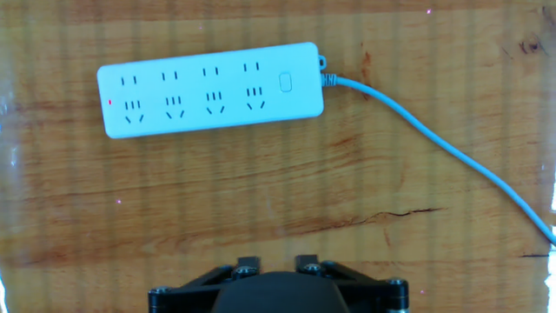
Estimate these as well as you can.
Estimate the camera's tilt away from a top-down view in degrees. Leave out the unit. 4
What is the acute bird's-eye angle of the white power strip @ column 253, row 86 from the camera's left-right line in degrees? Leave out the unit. 6
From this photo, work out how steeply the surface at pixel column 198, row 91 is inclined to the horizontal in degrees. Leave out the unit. 1
